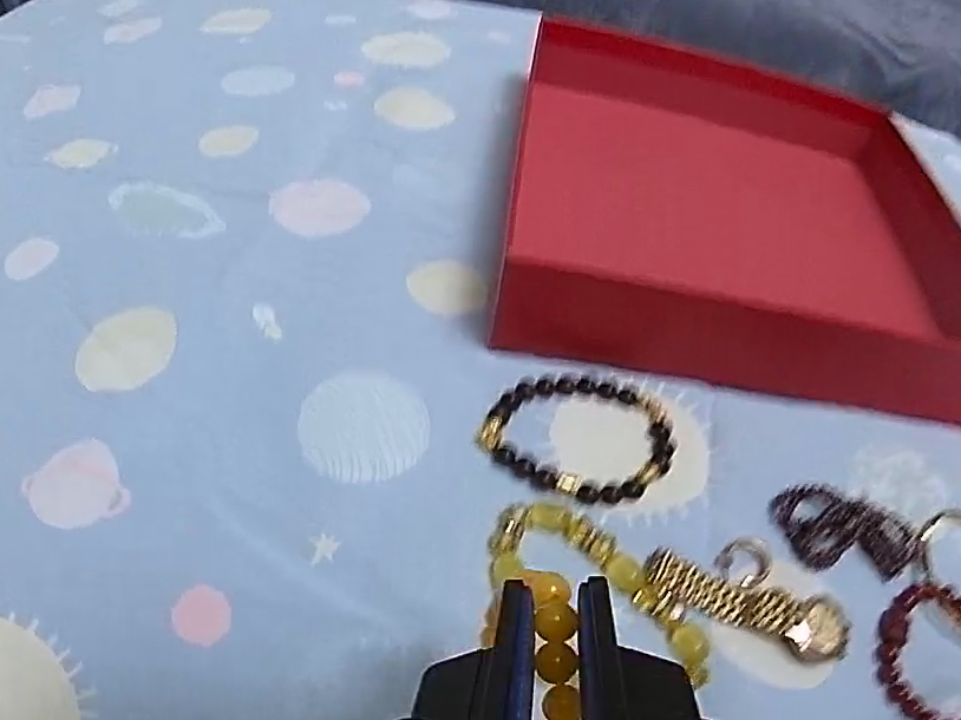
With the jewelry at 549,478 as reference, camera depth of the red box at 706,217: farther.
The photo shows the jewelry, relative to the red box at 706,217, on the left.
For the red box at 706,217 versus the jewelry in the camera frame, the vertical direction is up.
